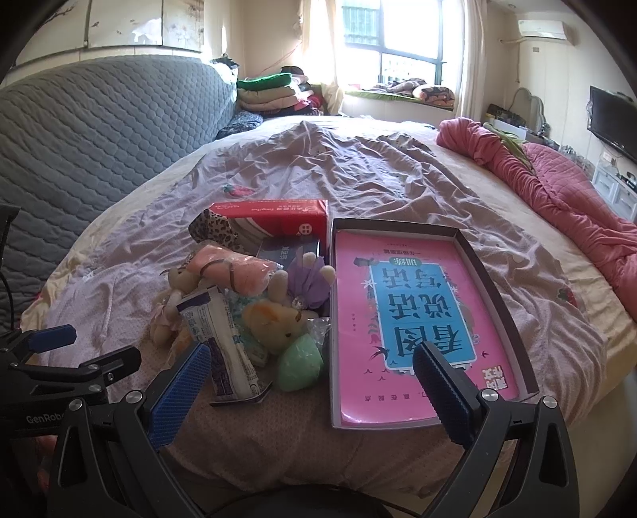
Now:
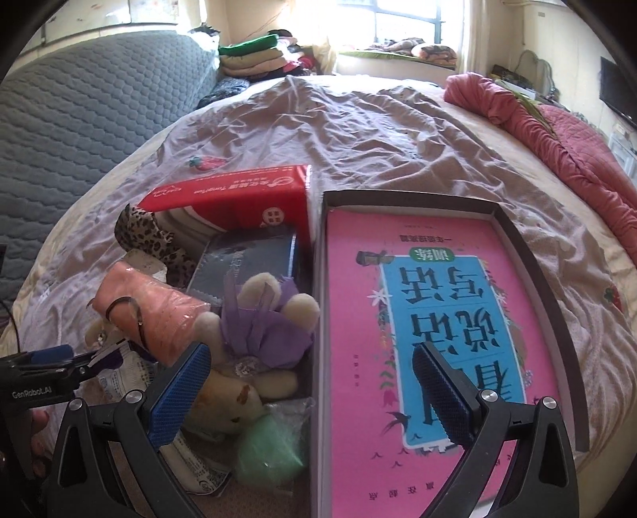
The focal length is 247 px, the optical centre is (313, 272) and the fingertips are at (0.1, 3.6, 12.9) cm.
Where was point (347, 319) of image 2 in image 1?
[348, 295]
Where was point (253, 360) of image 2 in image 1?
[302, 298]
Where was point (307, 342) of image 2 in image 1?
[328, 294]
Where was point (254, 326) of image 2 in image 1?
[308, 277]
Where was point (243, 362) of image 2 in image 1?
[296, 299]
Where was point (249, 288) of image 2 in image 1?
[306, 257]
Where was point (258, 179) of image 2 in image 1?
[295, 206]
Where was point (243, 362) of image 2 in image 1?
[297, 299]
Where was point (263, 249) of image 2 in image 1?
[300, 246]
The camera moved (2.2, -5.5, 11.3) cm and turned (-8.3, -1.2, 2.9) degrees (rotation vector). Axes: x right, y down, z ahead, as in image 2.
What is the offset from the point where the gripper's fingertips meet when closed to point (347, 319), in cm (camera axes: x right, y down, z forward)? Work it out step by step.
In image 1: (348, 295)
Lens distortion: small
With the camera's turn undone = (348, 295) rotated by (8.3, 1.2, -2.9) degrees = (353, 257)
Shift in y = 257 - 319 = -62 px
Pixels from centre = 257 - 272 = -15 px
Depth = (focal length * move down - pixels from centre * move ahead) / shift = (247 * (-5.5) - (-15) * 11.3) / (-62) = (-1358.5 - (-169.5)) / (-62) = -1189 / (-62) = 19.2 cm
Right of the camera = (x - centre x) * depth / focal length = (347 - 313) * 19.2 / 247 = 2.6 cm
Down from the camera = (y - centre y) * depth / focal length = (319 - 272) * 19.2 / 247 = 3.7 cm
Offset = (right, down, depth) - fingertips = (2.6, 3.7, 19.2) - (0.1, 3.6, 12.9) = (2.5, 0.1, 6.3) cm
Would closing now pinch that exact spot? no
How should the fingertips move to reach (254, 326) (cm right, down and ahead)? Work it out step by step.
In image 1: (308, 277)
Lens distortion: small
With the camera's turn undone = (308, 277) rotated by (8.3, 1.2, -2.9) degrees = (313, 241)
Shift in y = 241 - 326 = -85 px
Pixels from centre = 241 - 272 = -31 px
Depth = (focal length * move down - pixels from centre * move ahead) / shift = (247 * (-5.5) - (-31) * 11.3) / (-85) = (-1358.5 - (-350.3)) / (-85) = -1008.2 / (-85) = 11.9 cm
Right of the camera: about -3.0 cm
Down from the camera: about 2.7 cm
Offset = (right, down, depth) - fingertips = (-3.0, 2.7, 11.9) - (0.1, 3.6, 12.9) = (-3.1, -0.9, -1.0) cm
Would closing now pinch that exact spot? maybe
